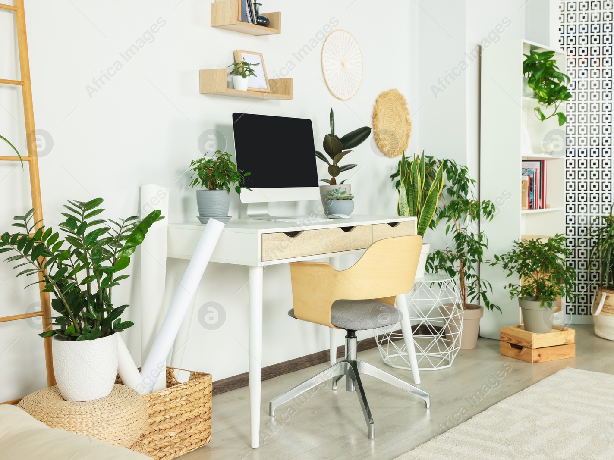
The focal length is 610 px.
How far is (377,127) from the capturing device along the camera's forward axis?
389cm

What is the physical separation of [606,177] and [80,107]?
144 inches

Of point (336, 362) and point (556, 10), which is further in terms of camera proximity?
point (556, 10)

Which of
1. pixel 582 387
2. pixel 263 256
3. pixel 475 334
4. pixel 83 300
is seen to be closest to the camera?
pixel 83 300

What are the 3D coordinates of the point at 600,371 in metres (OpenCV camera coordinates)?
(1.58, 0.76, 3.34)

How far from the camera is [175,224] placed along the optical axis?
267 centimetres

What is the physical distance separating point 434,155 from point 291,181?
5.00 feet

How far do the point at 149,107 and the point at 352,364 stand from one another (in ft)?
4.74

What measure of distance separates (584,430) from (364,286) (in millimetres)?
1057

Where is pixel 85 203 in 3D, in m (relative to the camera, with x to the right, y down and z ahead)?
(-0.78, -0.09, 2.16)

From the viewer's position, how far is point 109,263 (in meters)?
2.56

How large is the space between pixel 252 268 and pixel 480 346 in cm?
203

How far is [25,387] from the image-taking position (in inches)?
90.0

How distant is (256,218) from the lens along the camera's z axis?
9.81ft

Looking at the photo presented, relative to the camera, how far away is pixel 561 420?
2609 mm

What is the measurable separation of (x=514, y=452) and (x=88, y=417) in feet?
4.98

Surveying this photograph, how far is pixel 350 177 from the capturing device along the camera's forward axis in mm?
3729

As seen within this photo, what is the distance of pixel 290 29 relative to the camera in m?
3.32

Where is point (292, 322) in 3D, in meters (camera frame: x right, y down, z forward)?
(-0.08, 0.52, 3.43)

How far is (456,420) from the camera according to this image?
8.65 feet

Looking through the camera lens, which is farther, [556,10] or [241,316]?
[556,10]

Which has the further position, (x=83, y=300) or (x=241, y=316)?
(x=241, y=316)

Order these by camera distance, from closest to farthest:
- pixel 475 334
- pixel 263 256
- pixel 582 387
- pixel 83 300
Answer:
pixel 83 300
pixel 263 256
pixel 582 387
pixel 475 334
